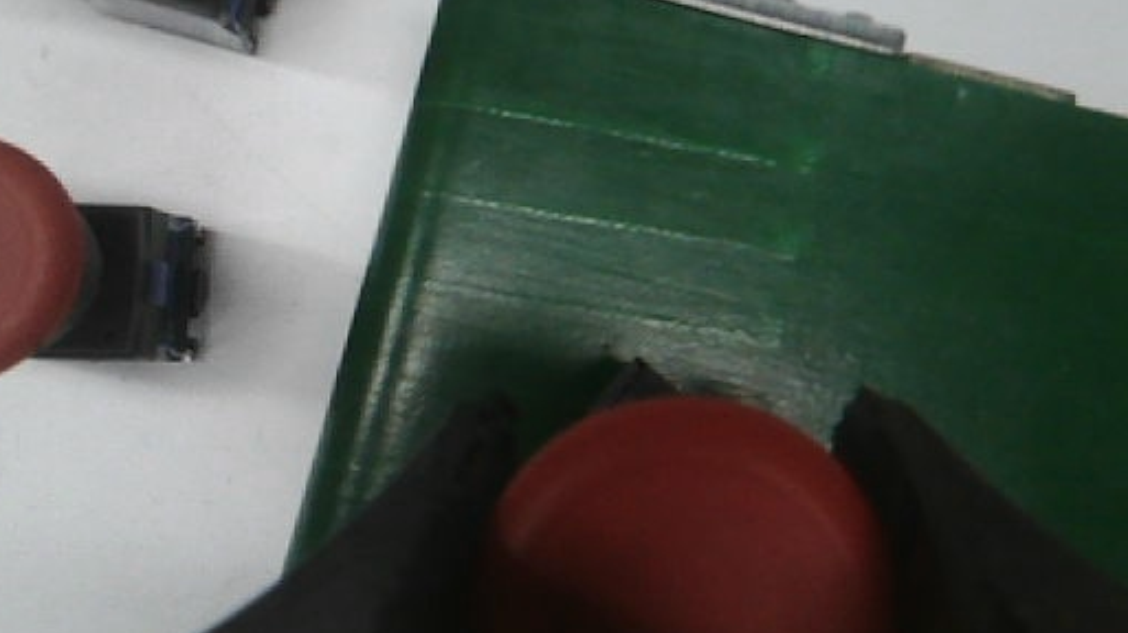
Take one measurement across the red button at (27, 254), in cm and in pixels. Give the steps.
Actual size ≈ 3.0 cm
Opposite edges: (27, 154), (27, 354)
Size in the image = 354 − 154 = 200 px
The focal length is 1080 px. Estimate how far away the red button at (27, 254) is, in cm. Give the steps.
Distance = focal length × actual size ÷ size in the image = 1080 × 3.0 ÷ 200 = 16.2 cm
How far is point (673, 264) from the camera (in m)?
0.18
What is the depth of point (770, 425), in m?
0.10
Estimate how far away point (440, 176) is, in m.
0.17
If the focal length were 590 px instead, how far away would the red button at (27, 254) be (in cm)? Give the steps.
Distance = focal length × actual size ÷ size in the image = 590 × 3.0 ÷ 200 = 8.8 cm
